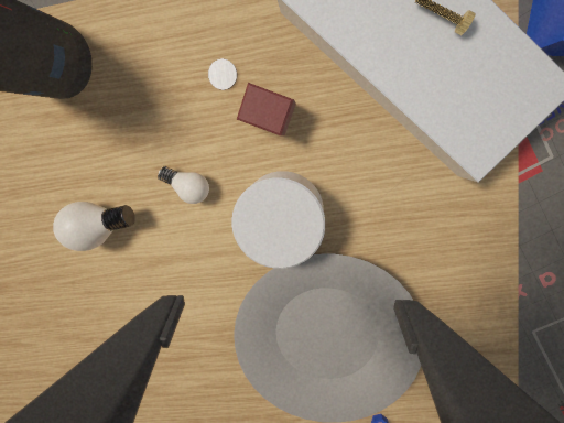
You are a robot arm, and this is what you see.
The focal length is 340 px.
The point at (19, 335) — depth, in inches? About 12.4 in.
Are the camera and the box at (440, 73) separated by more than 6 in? Yes.
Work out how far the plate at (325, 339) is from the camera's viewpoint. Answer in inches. About 11.1 in.
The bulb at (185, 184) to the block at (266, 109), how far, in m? About 0.079 m.
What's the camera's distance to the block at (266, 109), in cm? About 21.7 cm.
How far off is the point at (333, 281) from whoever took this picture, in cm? About 26.6 cm.
